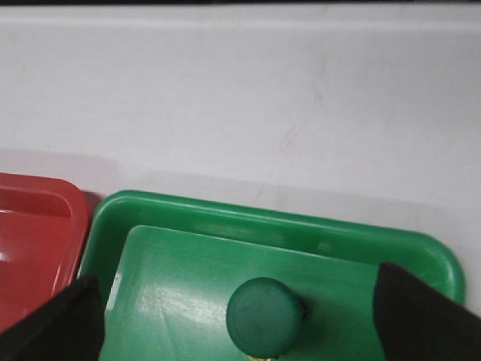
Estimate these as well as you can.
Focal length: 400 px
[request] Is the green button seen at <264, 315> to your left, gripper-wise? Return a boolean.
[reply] false
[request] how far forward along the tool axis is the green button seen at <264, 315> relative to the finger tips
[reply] 6.9 cm
